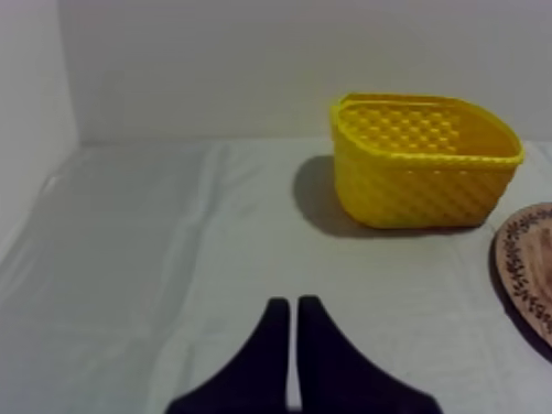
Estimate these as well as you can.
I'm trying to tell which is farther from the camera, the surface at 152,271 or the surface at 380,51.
The surface at 380,51
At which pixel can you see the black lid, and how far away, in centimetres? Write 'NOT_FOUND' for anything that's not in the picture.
NOT_FOUND
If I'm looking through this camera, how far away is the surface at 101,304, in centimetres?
40.1 cm
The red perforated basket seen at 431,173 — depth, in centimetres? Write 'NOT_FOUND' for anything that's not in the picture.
NOT_FOUND
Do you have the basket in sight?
Yes
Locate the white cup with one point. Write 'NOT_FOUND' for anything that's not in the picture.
NOT_FOUND
